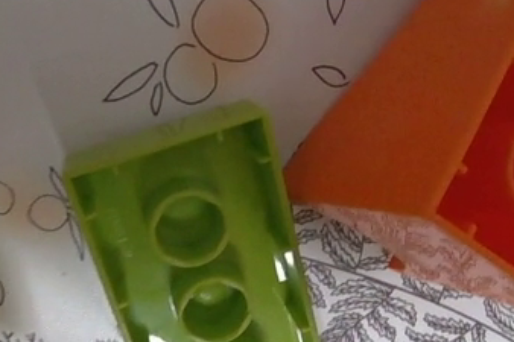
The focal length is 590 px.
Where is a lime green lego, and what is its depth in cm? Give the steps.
Position in the image: (206, 288)
Edge pixels: (117, 320), (300, 262)
Size in pixels = √((300 − 117)² + (320 − 262)²) = 192 px
Actual size ≈ 3.2 cm
Depth = focal length × actual size ÷ size in pixels = 590 × 3.2 ÷ 192 = 9.8 cm
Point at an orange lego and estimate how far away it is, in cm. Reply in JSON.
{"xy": [513, 136], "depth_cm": 7.6}
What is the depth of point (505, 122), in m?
0.077
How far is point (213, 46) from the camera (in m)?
0.096
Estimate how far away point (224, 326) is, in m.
0.103
